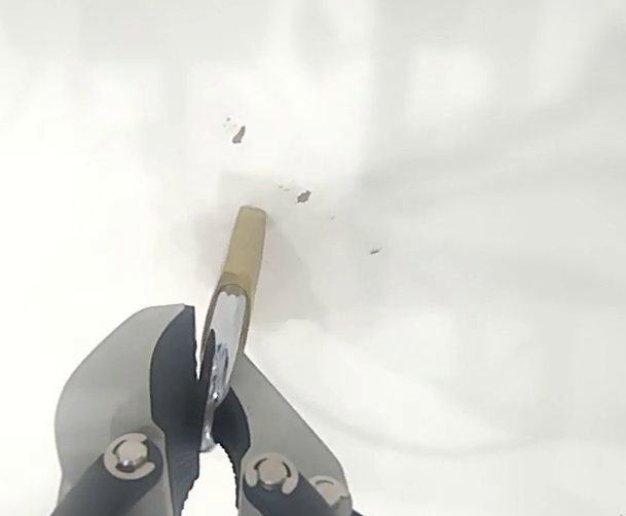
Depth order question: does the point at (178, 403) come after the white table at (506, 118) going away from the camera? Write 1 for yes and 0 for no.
0
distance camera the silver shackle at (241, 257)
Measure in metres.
Approx. 0.123 metres.
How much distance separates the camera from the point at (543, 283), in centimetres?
Approx. 14.2 centimetres.
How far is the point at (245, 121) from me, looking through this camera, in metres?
Approx. 0.131 metres.
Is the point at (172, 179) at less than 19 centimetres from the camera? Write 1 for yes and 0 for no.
1
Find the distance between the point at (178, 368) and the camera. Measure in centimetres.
Approx. 10.7 centimetres.
